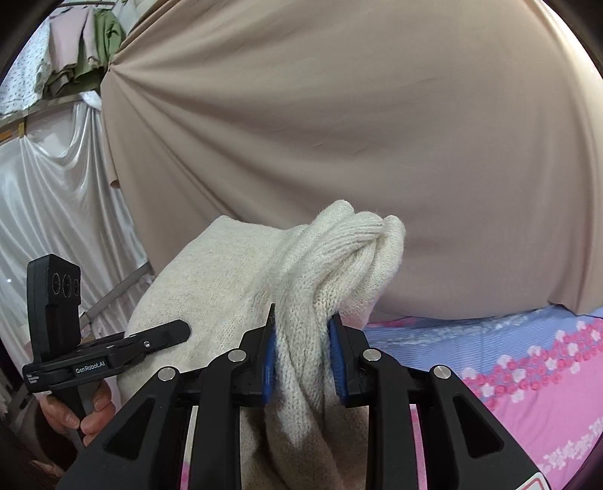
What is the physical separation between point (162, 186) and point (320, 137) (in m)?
0.477

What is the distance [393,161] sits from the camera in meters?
0.329

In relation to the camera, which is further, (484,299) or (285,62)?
(484,299)

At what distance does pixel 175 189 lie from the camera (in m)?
0.558

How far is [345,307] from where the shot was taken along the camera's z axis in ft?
0.383

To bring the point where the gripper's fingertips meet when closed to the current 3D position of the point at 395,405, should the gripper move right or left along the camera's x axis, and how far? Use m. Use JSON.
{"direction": "right", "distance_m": 0.026}

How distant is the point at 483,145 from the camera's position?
9.89 inches

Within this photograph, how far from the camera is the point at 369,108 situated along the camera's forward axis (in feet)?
0.951

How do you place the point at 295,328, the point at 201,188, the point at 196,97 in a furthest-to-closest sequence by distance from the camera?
the point at 201,188
the point at 196,97
the point at 295,328

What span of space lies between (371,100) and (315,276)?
0.312 meters

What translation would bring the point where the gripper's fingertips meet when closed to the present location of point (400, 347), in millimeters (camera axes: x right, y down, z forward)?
(267, 208, 432)

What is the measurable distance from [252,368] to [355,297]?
63 mm

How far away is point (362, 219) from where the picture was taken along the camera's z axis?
12.2 cm

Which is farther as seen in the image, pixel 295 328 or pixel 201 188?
pixel 201 188

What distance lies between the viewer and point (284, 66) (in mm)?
288

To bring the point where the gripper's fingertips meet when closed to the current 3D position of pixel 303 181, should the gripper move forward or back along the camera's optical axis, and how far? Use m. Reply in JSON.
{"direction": "forward", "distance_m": 0.281}

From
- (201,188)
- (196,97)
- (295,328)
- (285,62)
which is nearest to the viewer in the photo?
(295,328)

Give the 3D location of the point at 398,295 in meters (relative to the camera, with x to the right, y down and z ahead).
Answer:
(0.224, 0.089, 0.507)

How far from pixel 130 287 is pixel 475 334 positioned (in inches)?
41.34

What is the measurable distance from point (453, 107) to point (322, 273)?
1.114ft

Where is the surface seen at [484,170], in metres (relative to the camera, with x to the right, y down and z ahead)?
(0.295, -0.139, 0.273)

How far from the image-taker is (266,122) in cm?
36.2

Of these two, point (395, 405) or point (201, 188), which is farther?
point (201, 188)

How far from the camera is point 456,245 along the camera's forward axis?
37.1 centimetres

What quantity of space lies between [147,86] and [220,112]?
0.276 metres

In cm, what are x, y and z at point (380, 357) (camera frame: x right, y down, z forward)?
(2.8, 3.6, 7.5)

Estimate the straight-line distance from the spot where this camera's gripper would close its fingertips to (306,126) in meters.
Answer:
0.330
